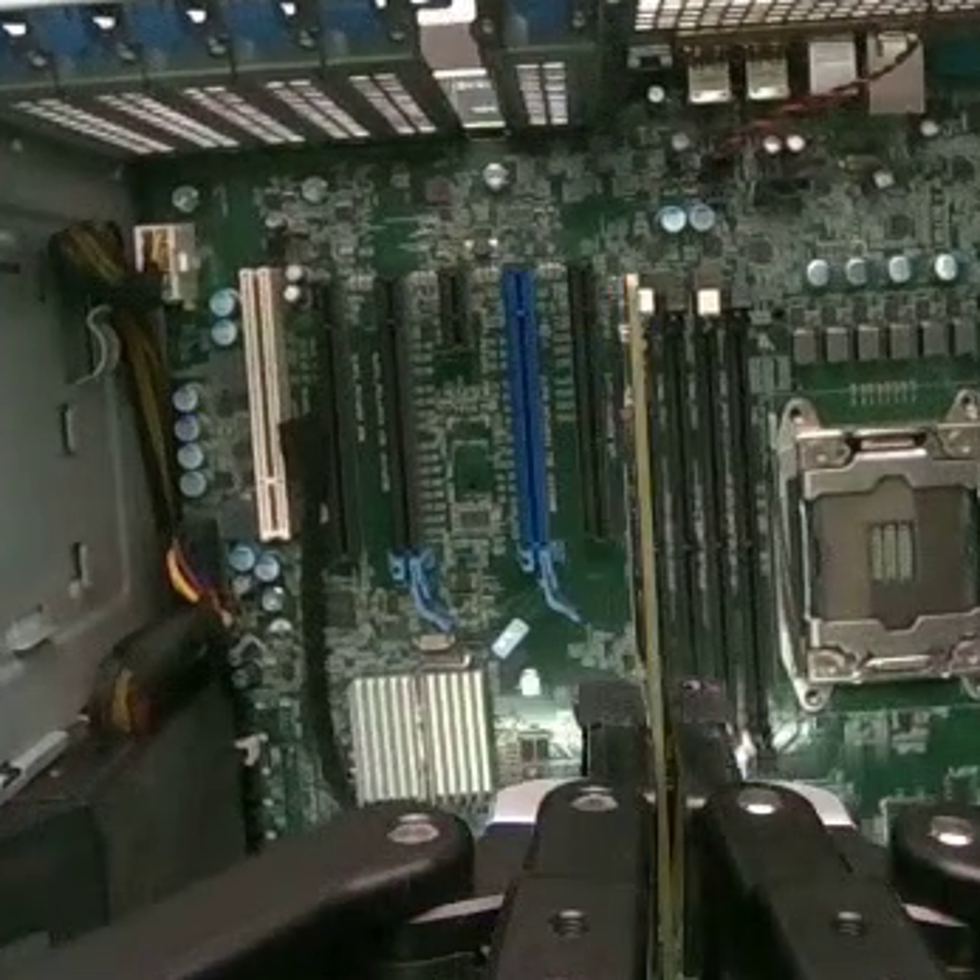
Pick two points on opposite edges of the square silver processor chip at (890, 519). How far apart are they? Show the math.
True size ≈ 8.1 cm
Endpoints: (886, 426), (898, 677)
Apparent size = √((898 − 886)² + (677 − 426)²) = 251 px
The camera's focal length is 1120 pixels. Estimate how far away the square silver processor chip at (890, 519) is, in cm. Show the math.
Depth = focal length × true size ÷ apparent size = 1120 × 8.1 ÷ 251 = 36.1 cm
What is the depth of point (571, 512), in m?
0.36
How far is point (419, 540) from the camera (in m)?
0.35
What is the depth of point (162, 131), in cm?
31.1
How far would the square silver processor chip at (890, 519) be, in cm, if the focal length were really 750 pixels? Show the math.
Depth = focal length × true size ÷ apparent size = 750 × 8.1 ÷ 251 = 24.2 cm
